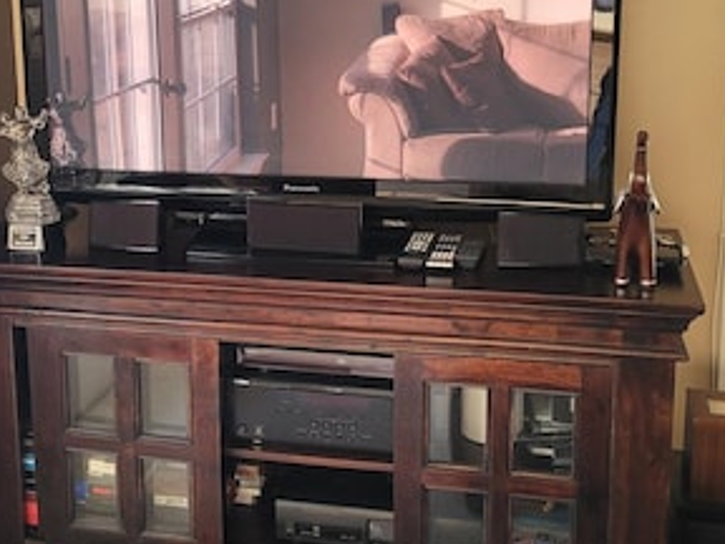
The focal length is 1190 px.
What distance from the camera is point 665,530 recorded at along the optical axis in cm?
230

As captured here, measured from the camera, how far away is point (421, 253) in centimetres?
235

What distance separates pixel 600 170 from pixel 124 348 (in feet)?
3.30

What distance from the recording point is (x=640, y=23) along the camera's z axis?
2.59 metres

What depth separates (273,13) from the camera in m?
2.42

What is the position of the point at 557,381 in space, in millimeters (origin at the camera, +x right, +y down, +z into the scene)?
(350, 195, 2256)

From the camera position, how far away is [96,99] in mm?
2523

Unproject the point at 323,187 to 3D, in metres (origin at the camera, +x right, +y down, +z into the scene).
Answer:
(-0.08, -0.18, 2.50)

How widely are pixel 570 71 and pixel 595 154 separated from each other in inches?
6.7

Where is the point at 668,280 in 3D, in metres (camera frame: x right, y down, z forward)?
(0.56, 0.01, 2.28)

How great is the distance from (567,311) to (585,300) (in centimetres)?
4

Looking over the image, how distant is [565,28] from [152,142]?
88 centimetres

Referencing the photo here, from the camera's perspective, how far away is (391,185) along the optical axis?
8.11ft

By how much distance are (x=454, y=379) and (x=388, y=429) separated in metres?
0.19

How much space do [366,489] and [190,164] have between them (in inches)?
30.2

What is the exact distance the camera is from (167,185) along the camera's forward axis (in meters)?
2.55

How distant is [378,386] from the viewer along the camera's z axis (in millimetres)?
2451

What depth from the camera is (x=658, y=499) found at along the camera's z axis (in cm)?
227
